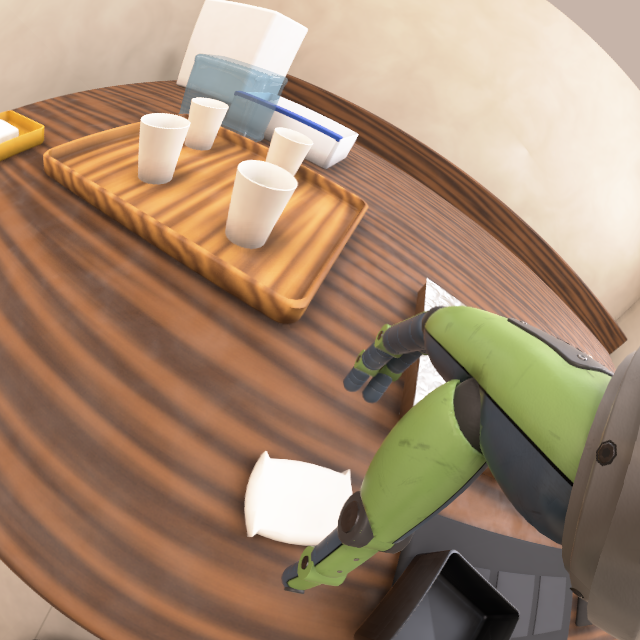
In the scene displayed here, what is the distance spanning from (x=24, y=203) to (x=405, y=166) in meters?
1.69

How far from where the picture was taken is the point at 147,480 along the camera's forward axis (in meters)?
0.18

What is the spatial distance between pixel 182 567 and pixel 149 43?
96.34 inches

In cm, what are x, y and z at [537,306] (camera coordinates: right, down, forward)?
(71.6, -4.4, 84.5)

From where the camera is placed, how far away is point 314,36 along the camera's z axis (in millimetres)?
1481

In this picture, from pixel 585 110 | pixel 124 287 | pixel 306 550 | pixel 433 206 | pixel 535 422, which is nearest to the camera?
pixel 535 422

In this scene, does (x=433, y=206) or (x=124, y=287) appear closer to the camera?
(x=124, y=287)

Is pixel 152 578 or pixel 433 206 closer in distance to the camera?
pixel 152 578

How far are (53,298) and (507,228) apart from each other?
194.6 cm

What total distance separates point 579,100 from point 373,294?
2255mm

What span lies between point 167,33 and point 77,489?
97.60 inches

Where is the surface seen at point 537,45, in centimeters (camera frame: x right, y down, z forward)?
(137.4, -173.4, 104.0)

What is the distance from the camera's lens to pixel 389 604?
15.8cm

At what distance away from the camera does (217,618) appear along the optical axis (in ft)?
0.44

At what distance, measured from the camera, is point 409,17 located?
1232 mm

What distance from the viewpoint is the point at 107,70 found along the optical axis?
1.10 m

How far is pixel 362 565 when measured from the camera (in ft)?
0.66

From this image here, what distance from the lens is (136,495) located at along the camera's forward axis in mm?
169

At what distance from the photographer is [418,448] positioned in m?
0.07

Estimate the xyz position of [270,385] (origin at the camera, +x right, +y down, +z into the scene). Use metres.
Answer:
(-0.046, 0.061, 0.281)

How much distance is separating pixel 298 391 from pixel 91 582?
24.6 centimetres

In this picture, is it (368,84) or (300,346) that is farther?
(368,84)

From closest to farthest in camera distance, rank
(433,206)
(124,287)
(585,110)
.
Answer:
(124,287) < (433,206) < (585,110)
